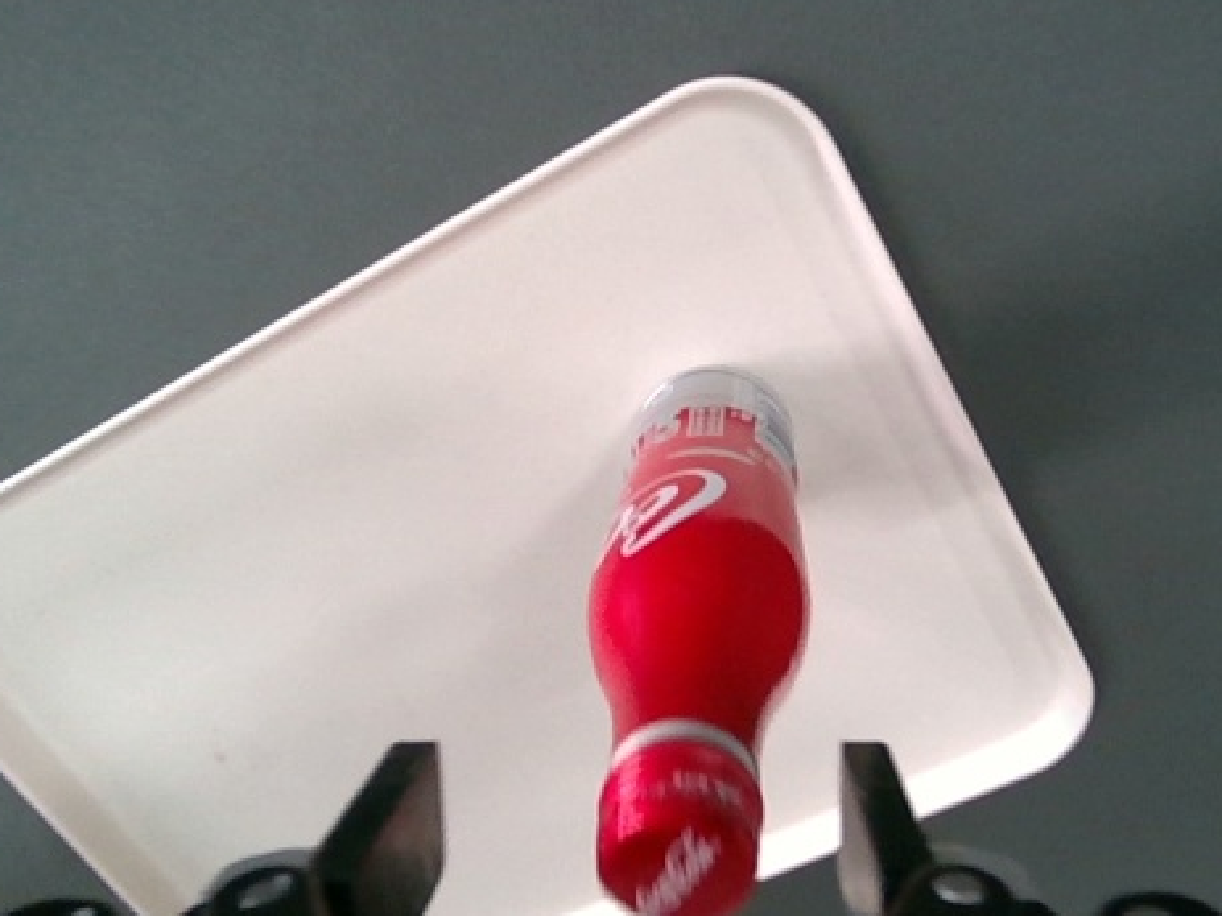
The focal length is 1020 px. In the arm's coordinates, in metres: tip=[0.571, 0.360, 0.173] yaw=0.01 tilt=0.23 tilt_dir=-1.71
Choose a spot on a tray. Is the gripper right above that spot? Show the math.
Tray: at (318, 555)
Where the gripper would land: (626, 786)
Gap right in the image ≈ -0.120 m
Gap up in the image ≈ -0.048 m (measured parallel to the ground, though from here the point appears above the landing spot)
Image right, in the arm's axes = (cos(yaw), sin(yaw)) = (cos(0.01), sin(0.01)) = (1.000, 0.010)
Image up, in the arm's axes = (-sin(yaw), cos(yaw)) = (-0.010, 1.000)
Move = gap right × image right + gap up × image up = -0.120 × (1.000, 0.010) + (-0.048) × (-0.010, 1.000) = (-0.120, -0.049) m
Target = tip + move = (0.571, 0.360) + (-0.120, -0.049) = (0.451, 0.311) m
Distance to move = √((-0.120)² + (-0.049)²) = 0.130 m
Lined up (within 0.02 m)? 0.130 ≥ 0.02, so no
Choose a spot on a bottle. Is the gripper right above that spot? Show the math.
Bottle: at (698, 587)
Where the gripper would land: (626, 786)
Gap right in the image ≈ 0.010 m
Gap up in the image ≈ 0.013 m
Image right, in the arm's axes = (cos(yaw), sin(yaw)) = (cos(0.01), sin(0.01)) = (1.000, 0.010)
Image up, in the arm's axes = (-sin(yaw), cos(yaw)) = (-0.010, 1.000)
Move = gap right × image right + gap up × image up = 0.010 × (1.000, 0.010) + 0.013 × (-0.010, 1.000) = (0.010, 0.013) m
Target = tip + move = (0.571, 0.360) + (0.010, 0.013) = (0.581, 0.373) m
Distance to move = √(0.010² + 0.013²) = 0.016 m
Lined up (within 0.02 m)? 0.016 < 0.02, so yes
